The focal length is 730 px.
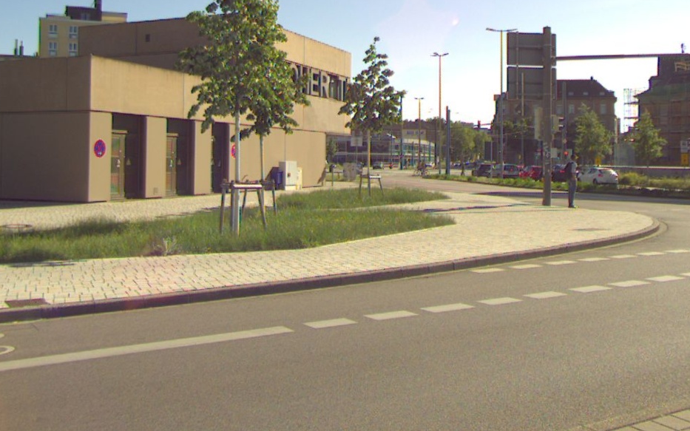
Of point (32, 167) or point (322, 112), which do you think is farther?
point (322, 112)

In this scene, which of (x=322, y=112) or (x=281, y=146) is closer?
(x=281, y=146)

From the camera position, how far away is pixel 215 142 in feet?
99.7

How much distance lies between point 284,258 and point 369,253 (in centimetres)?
119

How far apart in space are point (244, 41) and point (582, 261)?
6998mm

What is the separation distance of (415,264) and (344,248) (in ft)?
6.03

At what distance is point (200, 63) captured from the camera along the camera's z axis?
1355 centimetres

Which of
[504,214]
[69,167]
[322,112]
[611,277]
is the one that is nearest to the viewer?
[611,277]

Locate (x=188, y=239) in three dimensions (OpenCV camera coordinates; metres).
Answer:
(-2.61, 0.38, 12.22)

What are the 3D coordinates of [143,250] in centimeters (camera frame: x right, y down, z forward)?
(-315, 52, 1140)

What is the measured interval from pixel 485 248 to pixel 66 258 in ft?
20.2

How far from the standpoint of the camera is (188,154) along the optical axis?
28.2m

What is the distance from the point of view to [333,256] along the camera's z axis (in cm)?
1018

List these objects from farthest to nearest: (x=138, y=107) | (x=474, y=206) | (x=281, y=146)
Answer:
(x=281, y=146) > (x=138, y=107) > (x=474, y=206)

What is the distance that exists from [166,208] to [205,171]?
8079mm

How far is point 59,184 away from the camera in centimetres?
2328

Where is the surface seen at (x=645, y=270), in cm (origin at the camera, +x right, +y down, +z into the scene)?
(379, 65, 946)

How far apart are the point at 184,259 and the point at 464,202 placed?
14381mm

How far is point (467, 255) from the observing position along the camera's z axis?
1069cm

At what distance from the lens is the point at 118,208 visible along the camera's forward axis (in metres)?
20.6

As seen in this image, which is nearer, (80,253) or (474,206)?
(80,253)

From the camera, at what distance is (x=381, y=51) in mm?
26478

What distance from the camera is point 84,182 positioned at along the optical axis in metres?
22.9
